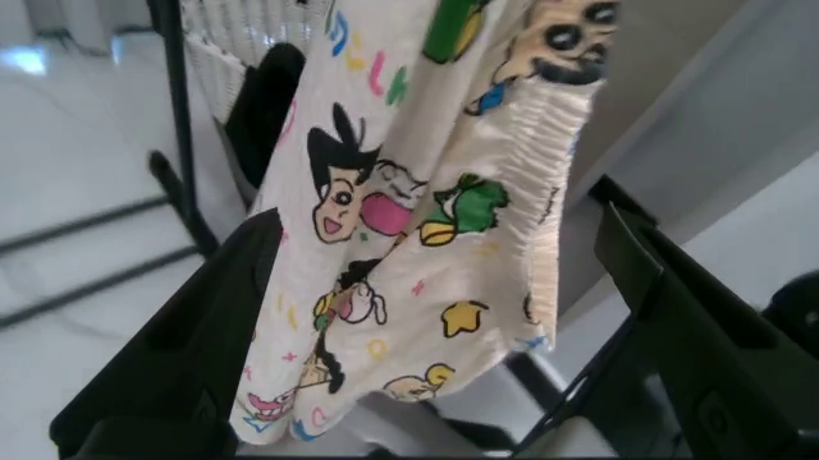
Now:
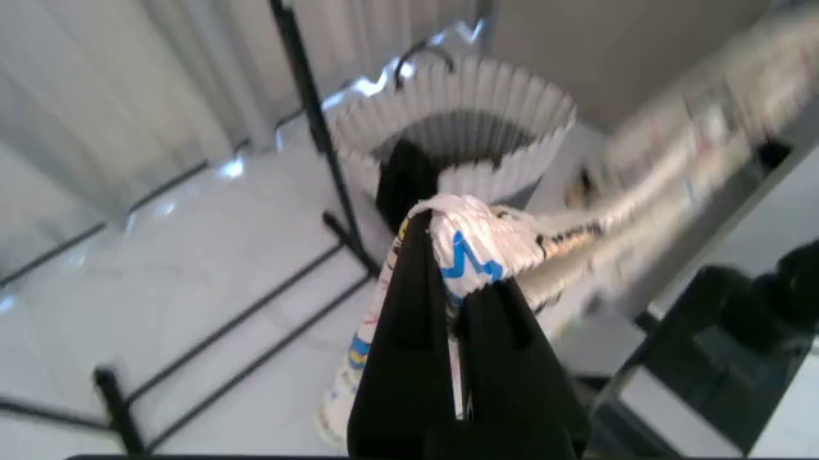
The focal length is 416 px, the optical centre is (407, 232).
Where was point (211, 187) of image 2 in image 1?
out of view
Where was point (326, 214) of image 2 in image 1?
[156, 155]
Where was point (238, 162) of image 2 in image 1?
[40, 54]
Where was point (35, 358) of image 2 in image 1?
out of view
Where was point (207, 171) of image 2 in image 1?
out of view
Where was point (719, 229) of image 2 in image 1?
[592, 283]
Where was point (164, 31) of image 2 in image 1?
out of view
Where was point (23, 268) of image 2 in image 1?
out of view
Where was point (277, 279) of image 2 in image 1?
[42, 222]
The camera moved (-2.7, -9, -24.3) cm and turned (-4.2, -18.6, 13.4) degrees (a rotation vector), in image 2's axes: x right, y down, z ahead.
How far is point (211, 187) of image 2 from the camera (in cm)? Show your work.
Match in image 1: out of view, so can't triangulate
Depth by eye ≈ 143.2 cm
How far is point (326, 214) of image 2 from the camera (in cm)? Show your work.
Match in image 1: (156, 155)
Lens distortion: small
Corrected for the turn = (156, 155) rotated by (4.2, 18.6, -13.4) degrees = (300, 174)
Shift in y = 174 - 214 = -40 px
Pixels from centre = 174 - 232 = -58 px
Depth = (focal length × move down - pixels from centre × move ahead) / shift = (416 × (-9) - (-58) × (-24.3)) / (-40) = (-3744 - 1409.4) / (-40) = -5153.4 / (-40) = 128.8 cm
